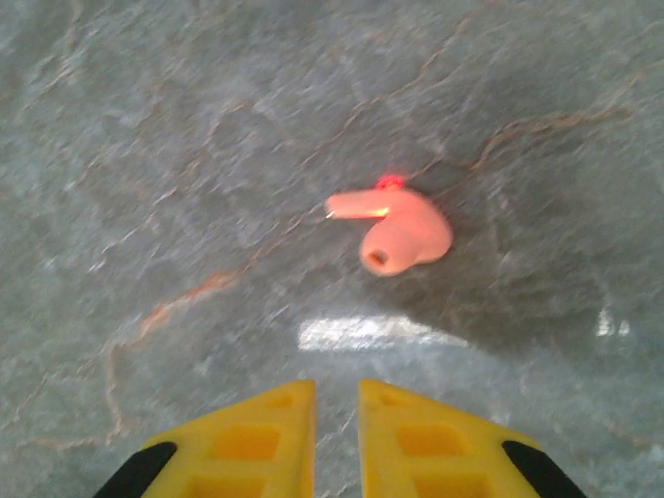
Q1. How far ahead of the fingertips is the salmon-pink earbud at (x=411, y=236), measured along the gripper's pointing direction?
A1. Around 15 millimetres

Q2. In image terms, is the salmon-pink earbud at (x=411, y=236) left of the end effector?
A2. No

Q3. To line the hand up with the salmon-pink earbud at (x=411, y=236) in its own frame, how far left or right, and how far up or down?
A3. Right 17 millimetres, up 34 millimetres

